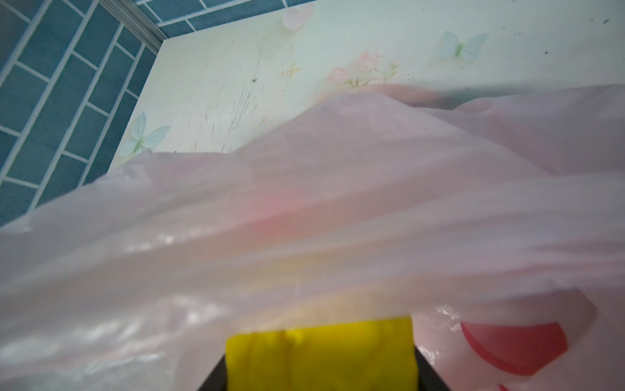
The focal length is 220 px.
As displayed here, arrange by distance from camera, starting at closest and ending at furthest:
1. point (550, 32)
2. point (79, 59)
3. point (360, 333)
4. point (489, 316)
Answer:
point (360, 333) < point (489, 316) < point (550, 32) < point (79, 59)

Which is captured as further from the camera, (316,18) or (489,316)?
(316,18)

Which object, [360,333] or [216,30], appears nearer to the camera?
[360,333]

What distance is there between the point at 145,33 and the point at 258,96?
0.344m

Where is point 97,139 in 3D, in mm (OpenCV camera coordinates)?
(-416, -114, 415)

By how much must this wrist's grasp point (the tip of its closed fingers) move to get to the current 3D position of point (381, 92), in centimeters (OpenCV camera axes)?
(7.2, -16.6, 15.0)

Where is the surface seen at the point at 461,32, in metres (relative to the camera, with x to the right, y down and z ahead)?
(0.152, -0.171, 0.233)

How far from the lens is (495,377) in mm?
149

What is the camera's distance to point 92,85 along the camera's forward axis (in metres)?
0.402

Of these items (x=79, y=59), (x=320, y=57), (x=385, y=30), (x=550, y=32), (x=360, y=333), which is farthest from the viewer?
(x=79, y=59)

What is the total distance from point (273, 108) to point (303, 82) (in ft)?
0.168

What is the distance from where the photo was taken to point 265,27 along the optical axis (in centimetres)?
35.2

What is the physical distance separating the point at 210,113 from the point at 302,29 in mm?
181

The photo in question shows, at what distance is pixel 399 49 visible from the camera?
0.254 m

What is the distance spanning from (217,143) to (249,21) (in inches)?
8.60

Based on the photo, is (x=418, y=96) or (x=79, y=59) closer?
(x=418, y=96)

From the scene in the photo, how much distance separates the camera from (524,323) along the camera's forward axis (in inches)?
5.96

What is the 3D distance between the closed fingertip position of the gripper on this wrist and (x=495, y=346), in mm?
145

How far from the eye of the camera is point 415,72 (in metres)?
0.238

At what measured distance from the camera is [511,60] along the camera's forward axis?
207mm

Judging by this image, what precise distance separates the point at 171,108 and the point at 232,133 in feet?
0.523

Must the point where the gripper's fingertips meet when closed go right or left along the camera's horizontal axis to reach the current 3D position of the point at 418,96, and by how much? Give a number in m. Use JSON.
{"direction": "right", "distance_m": 0.106}

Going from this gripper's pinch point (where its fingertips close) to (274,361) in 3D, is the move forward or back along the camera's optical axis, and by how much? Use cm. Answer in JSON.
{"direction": "back", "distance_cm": 3.0}

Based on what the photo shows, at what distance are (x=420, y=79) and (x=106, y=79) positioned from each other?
555 millimetres

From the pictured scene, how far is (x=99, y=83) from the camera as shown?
411mm

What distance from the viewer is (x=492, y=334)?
155 mm

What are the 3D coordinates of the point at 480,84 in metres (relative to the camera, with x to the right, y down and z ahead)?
(0.156, -0.108, 0.211)
